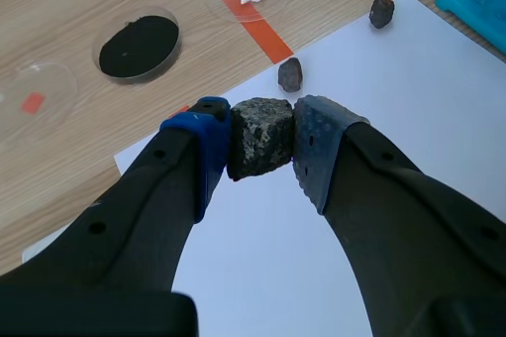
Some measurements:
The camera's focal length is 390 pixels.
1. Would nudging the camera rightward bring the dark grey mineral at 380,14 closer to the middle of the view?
yes
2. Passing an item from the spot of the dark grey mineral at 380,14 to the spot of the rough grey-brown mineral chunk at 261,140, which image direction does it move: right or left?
left
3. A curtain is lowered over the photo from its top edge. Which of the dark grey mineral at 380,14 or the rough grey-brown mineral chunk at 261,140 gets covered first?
the dark grey mineral
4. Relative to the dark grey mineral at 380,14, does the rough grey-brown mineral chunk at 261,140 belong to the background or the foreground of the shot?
the foreground
